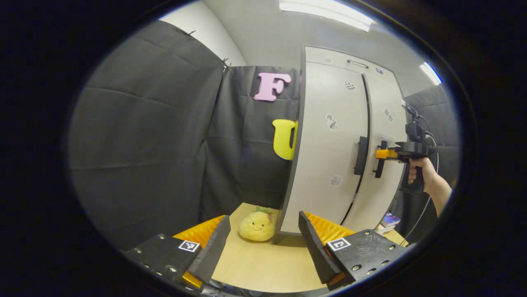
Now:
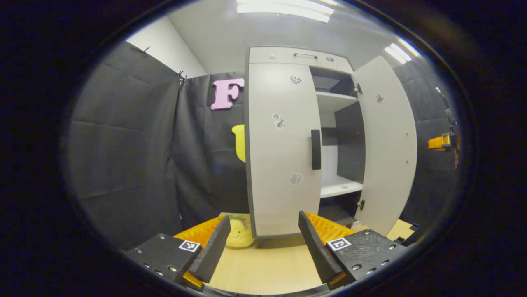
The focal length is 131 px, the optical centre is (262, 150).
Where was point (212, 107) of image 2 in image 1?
[256, 97]
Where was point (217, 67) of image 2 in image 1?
[261, 59]
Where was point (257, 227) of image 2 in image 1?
[283, 223]
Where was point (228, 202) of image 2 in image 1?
[253, 193]
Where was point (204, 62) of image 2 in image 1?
[246, 53]
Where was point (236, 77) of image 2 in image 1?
[281, 72]
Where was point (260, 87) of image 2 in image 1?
[316, 86]
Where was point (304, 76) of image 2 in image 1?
[356, 83]
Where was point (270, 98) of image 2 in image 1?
[326, 99]
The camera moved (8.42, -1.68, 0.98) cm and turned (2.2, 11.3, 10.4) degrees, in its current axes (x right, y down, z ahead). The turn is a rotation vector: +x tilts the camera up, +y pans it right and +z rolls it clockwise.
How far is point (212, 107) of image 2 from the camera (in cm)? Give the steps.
In image 1: (256, 97)
Lens distortion: too large to triangulate
Estimated depth ~ 103.8 cm
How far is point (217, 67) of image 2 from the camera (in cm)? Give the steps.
In image 1: (261, 59)
Lens distortion: too large to triangulate
Estimated depth ~ 219.6 cm
